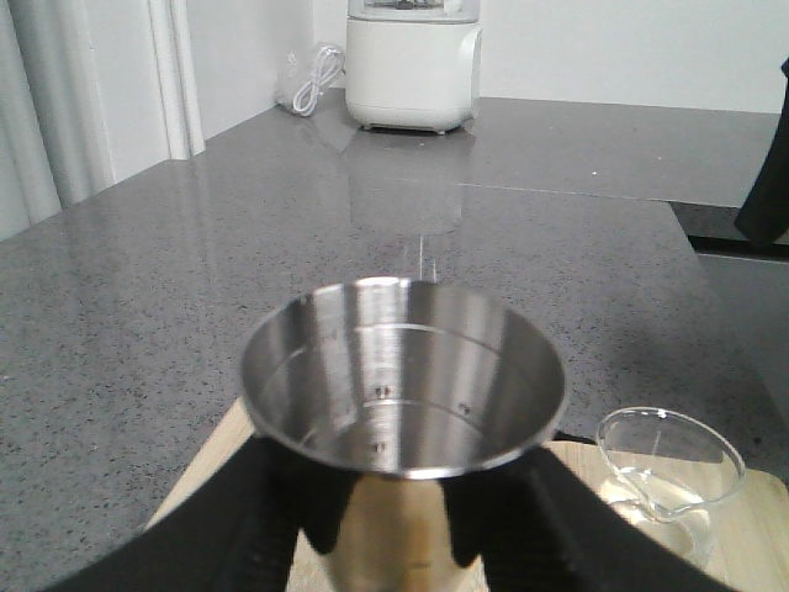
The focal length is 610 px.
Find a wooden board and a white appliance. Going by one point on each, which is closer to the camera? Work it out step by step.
Wooden board: at (748, 560), depth ≈ 25.2 cm
White appliance: at (412, 61), depth ≈ 90.9 cm
Comparison: 25.2 < 90.9
Closer to the camera: wooden board
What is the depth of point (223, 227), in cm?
60.5
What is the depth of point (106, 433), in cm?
33.5
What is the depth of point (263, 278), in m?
0.51
